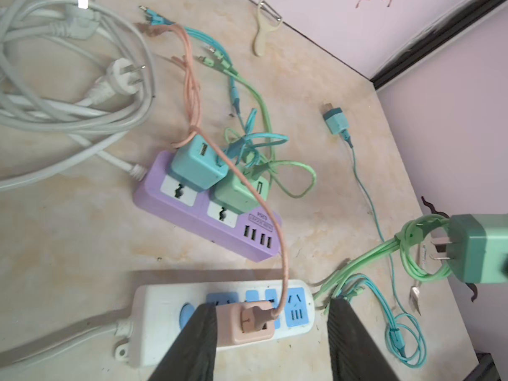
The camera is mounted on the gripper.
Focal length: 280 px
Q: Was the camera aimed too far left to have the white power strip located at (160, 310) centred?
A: No.
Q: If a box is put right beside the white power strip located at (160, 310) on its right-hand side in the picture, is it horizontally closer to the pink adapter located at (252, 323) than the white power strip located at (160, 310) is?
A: Yes.
